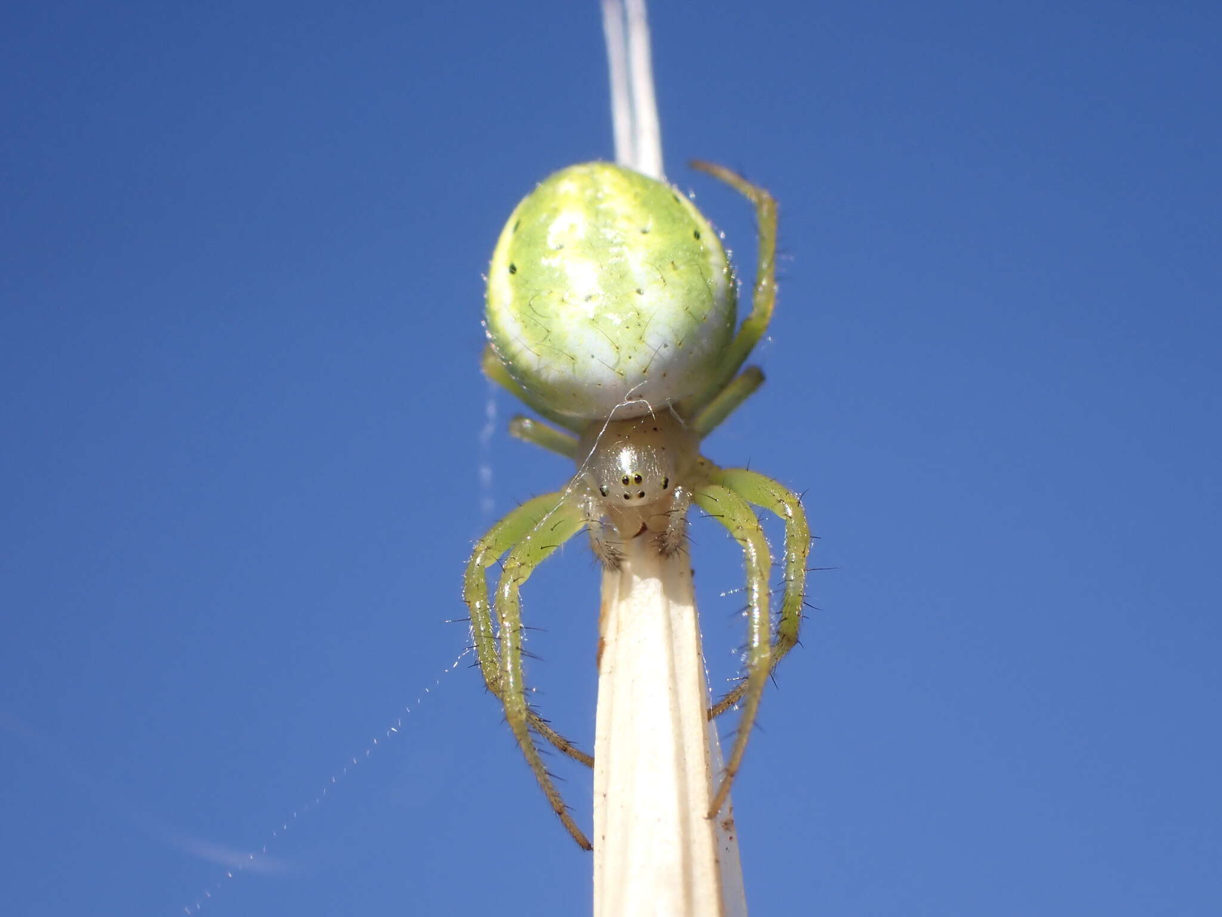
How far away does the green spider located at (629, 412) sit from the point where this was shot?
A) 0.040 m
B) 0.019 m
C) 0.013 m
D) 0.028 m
A) 0.040 m
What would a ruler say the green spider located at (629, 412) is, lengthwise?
0.012 m
